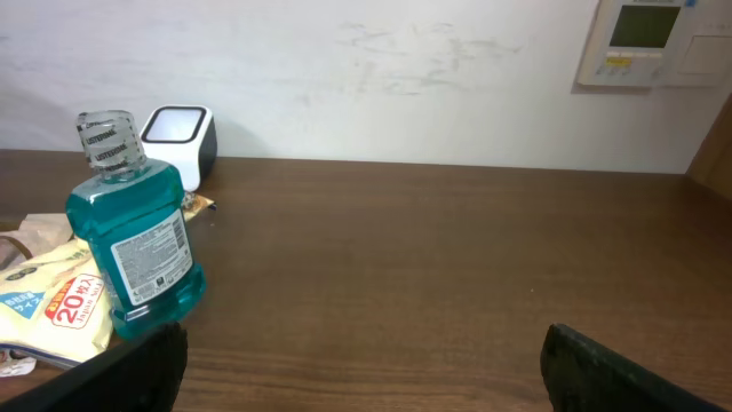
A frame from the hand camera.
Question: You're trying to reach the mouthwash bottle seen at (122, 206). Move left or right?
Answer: With respect to the fingers, the mouthwash bottle seen at (122, 206) is located on the left.

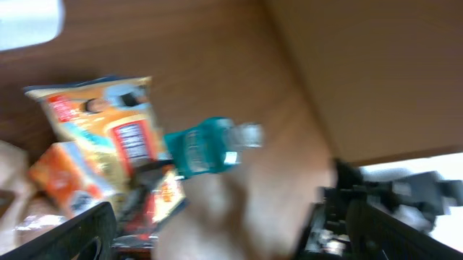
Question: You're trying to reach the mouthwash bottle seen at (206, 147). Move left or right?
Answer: With respect to the fingers, the mouthwash bottle seen at (206, 147) is located on the left.

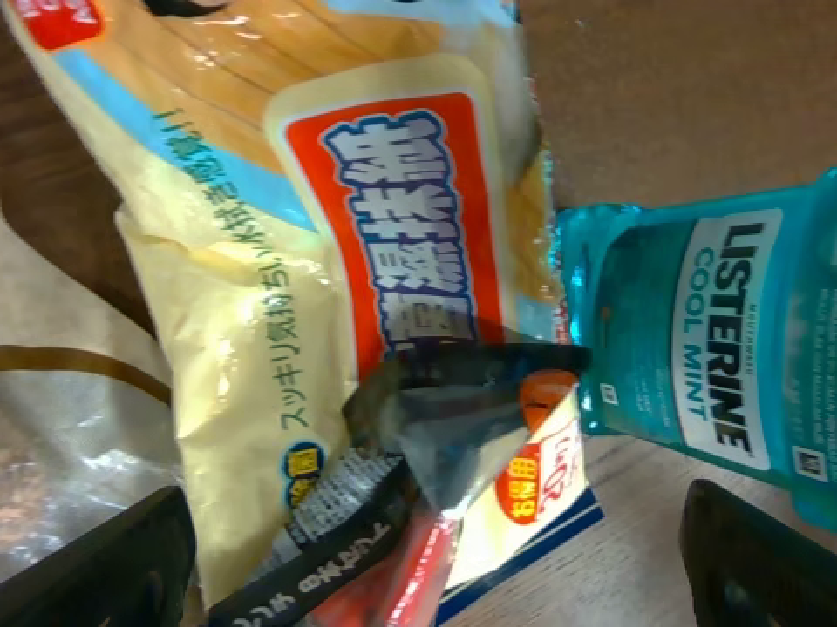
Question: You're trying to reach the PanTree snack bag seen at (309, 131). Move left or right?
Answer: With respect to the fingers, the PanTree snack bag seen at (309, 131) is located on the left.

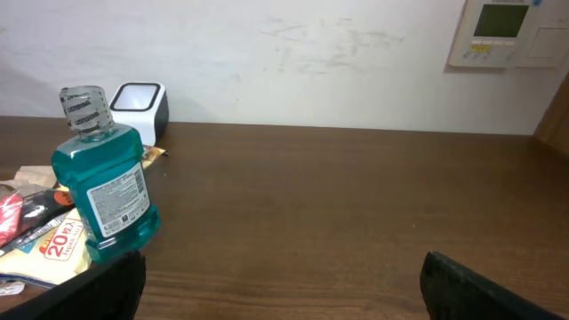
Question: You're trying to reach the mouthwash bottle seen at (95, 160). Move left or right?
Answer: With respect to the fingers, the mouthwash bottle seen at (95, 160) is located on the left.

